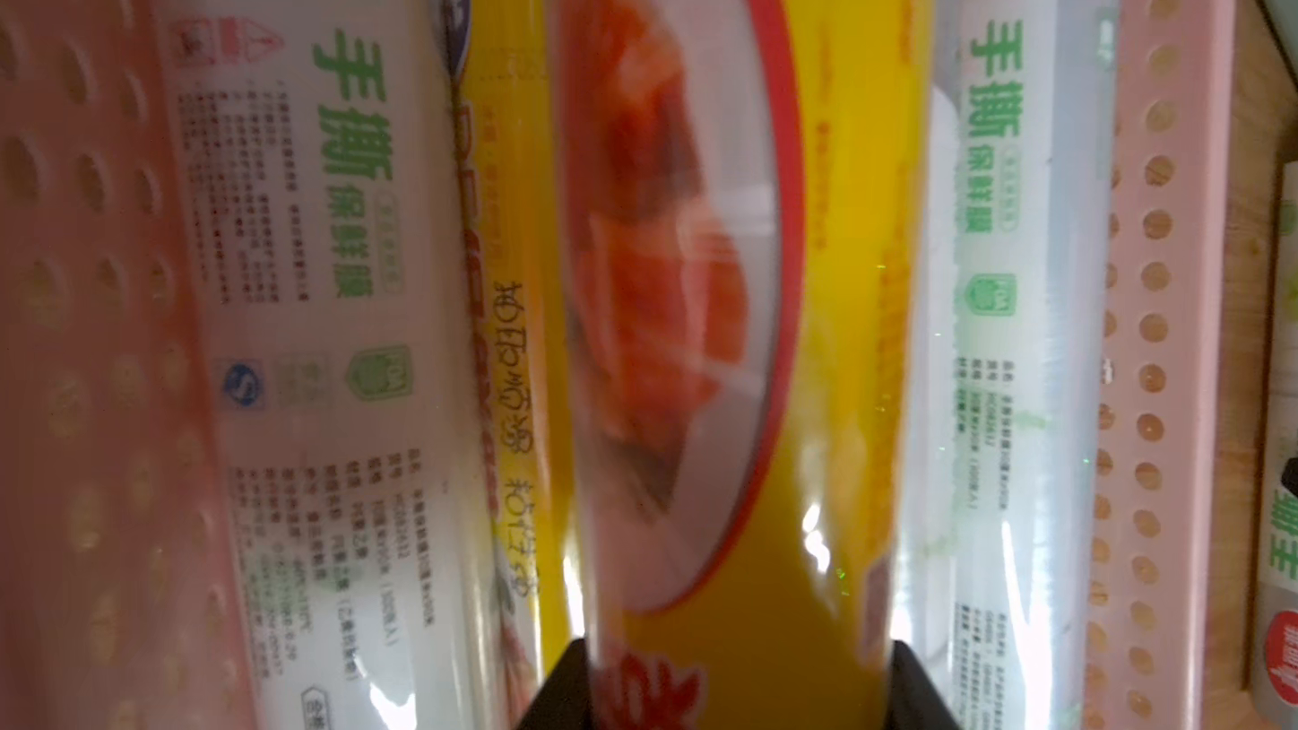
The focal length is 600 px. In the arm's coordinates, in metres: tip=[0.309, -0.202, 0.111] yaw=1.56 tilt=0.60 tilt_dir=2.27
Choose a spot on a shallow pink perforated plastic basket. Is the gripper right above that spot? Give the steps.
Shallow pink perforated plastic basket: at (20, 219)
Going straight down, the gripper lands at: (730, 669)
Offset right in the image ≈ -0.089 m
Offset up in the image ≈ 0.065 m
Image right, in the arm's axes = (cos(yaw), sin(yaw)) = (cos(1.56), sin(1.56)) = (0.011, 1.000)
Image up, in the arm's axes = (-sin(yaw), cos(yaw)) = (-1.000, 0.011)
Move = offset right · image right + offset up · image up = -0.089 · (0.011, 1.000) + 0.065 · (-1.000, 0.011) = (-0.066, -0.088) m
Target = tip + move = (0.309, -0.202) + (-0.066, -0.088) = (0.243, -0.290) m
Length of the move = √((-0.066)² + (-0.088)²) = 0.110 m
Lined up (within 0.02 m)? 0.110 ≥ 0.02, so no
